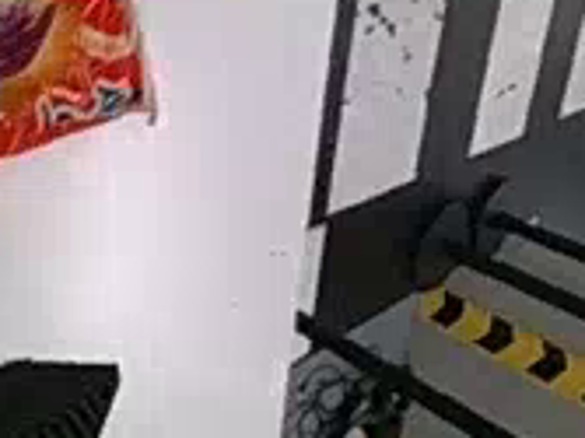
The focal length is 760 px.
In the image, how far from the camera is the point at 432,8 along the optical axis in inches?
78.52

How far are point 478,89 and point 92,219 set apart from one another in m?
2.080

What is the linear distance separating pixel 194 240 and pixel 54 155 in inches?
5.15

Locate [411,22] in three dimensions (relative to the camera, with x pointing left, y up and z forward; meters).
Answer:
(-0.315, 0.518, 1.948)

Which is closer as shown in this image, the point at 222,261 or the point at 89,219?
the point at 89,219

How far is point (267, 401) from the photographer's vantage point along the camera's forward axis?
677 millimetres

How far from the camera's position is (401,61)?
1980 mm

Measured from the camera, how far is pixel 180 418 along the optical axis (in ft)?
1.949

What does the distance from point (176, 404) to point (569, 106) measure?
2812 mm

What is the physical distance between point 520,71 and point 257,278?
2.185 m

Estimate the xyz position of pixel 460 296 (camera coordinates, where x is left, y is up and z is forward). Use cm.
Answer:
(-57.5, -26.1, 256.9)

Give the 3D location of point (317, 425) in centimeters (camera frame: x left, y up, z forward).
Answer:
(-8.4, -61.9, 237.9)

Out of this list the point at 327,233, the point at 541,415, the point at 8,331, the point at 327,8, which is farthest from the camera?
the point at 541,415

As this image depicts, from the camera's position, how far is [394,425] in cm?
273.6

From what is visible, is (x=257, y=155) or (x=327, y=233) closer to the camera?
(x=257, y=155)

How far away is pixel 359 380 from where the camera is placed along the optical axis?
8.114 ft

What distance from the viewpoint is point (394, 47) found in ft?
6.325

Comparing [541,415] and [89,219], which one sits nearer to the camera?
[89,219]

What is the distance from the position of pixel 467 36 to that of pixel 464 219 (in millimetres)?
655

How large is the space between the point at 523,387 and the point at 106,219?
85.82 inches

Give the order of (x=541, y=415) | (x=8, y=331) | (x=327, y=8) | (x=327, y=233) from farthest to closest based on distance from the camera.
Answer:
1. (x=541, y=415)
2. (x=327, y=233)
3. (x=327, y=8)
4. (x=8, y=331)

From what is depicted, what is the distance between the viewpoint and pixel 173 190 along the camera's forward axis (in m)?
0.495

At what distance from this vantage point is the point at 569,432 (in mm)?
2329
